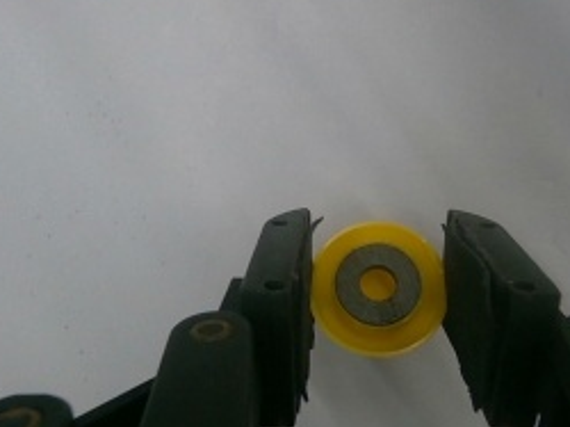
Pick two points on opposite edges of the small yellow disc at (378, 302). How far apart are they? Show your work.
Actual size: about 2.6 cm
Endpoints: (378, 222), (378, 355)
Size in the image = 355 - 222 = 133 px
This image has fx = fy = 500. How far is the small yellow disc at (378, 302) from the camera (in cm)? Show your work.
Depth = focal length * actual size / size in the image = 500 * 2.6 / 133 = 9.8 cm
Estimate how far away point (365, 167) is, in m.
0.132
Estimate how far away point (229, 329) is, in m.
0.074
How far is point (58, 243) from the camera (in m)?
0.136
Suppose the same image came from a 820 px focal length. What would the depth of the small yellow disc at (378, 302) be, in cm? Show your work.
Depth = focal length * actual size / size in the image = 820 * 2.6 / 133 = 16.0 cm
